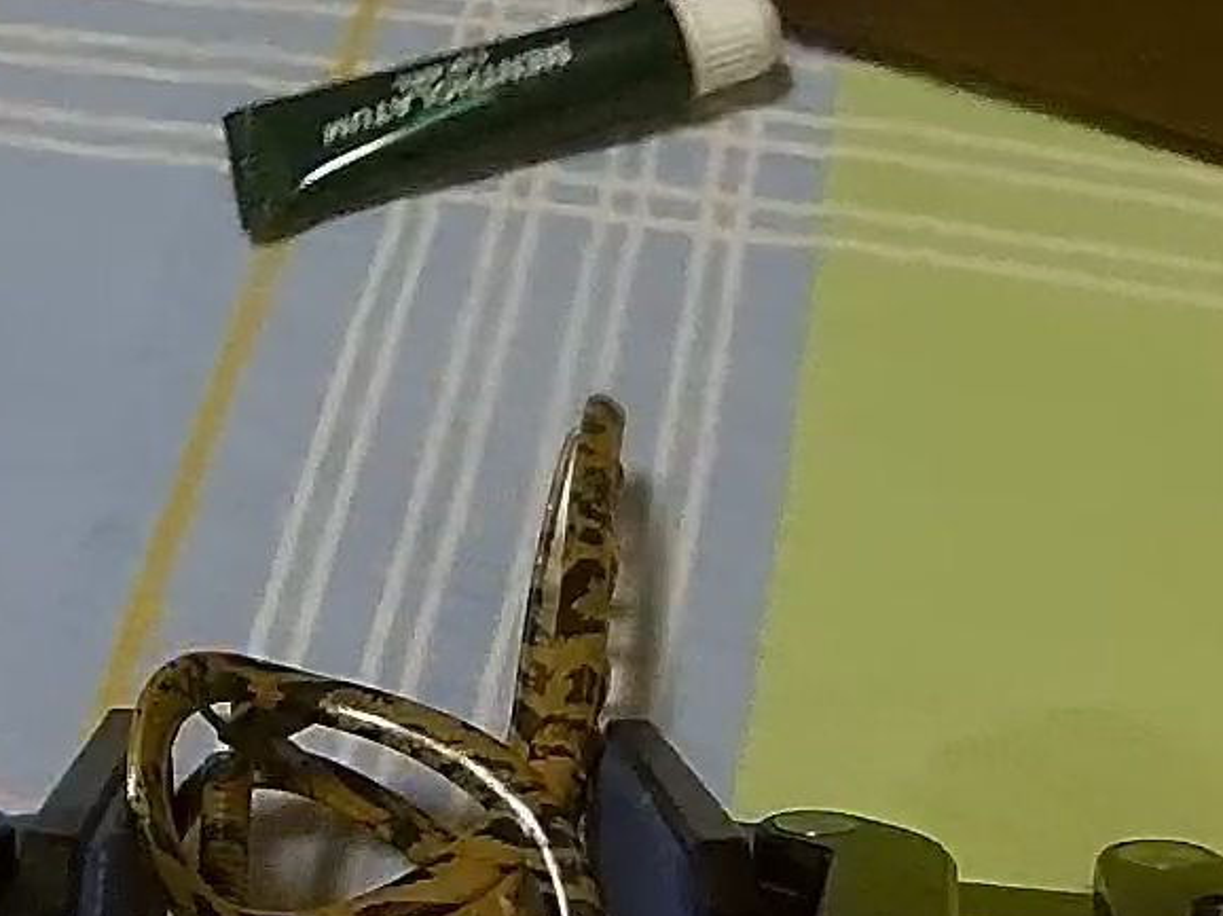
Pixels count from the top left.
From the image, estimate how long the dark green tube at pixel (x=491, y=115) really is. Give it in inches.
3.3 inches.
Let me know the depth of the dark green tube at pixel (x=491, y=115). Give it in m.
0.224 metres.
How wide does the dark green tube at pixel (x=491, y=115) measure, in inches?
0.8 inches.
